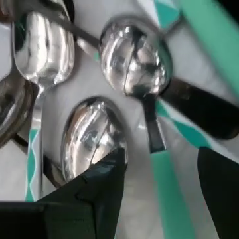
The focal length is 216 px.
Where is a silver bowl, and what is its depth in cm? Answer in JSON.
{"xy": [93, 135], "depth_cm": 11.9}
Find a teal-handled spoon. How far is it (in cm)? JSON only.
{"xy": [166, 183], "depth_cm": 10.9}
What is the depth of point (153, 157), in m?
0.11
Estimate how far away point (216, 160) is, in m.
0.09
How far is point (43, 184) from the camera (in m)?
0.13
